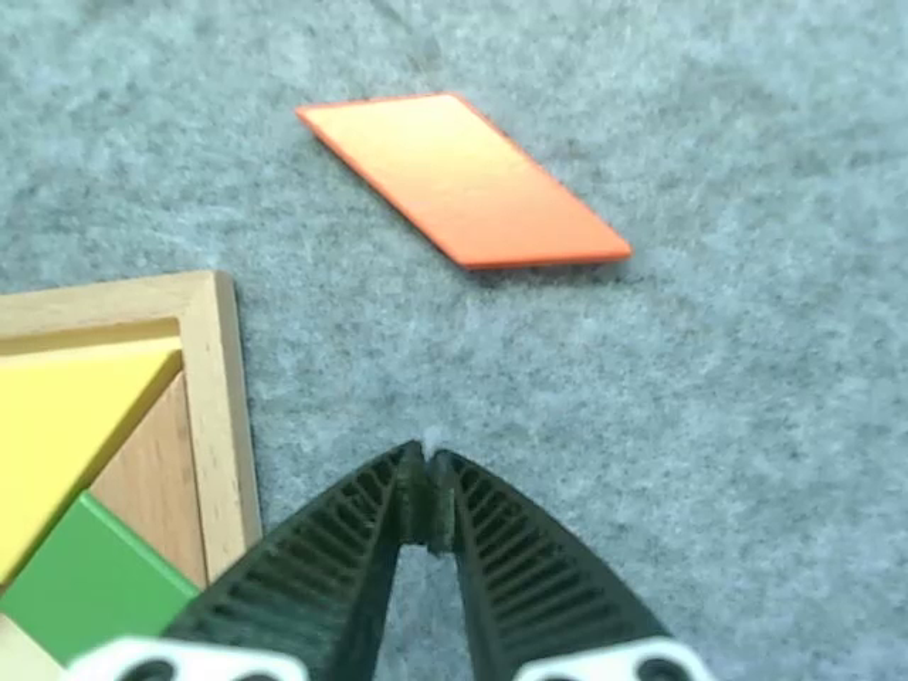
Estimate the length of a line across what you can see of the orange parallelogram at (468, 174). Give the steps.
Physical span ≈ 2.6 cm
Opposite edges: (420, 231), (504, 134)
Span in the image = √((504 - 420)² + (231 - 134)²) = 128 px
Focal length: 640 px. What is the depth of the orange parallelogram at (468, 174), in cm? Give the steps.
Depth = focal length · physical span / span in the image = 640 · 2.6 / 128 = 13.0 cm
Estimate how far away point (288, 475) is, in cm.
14.6
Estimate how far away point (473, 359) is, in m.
0.140
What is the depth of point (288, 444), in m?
0.146
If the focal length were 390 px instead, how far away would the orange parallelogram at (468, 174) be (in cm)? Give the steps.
Depth = focal length · physical span / span in the image = 390 · 2.6 / 128 = 7.9 cm
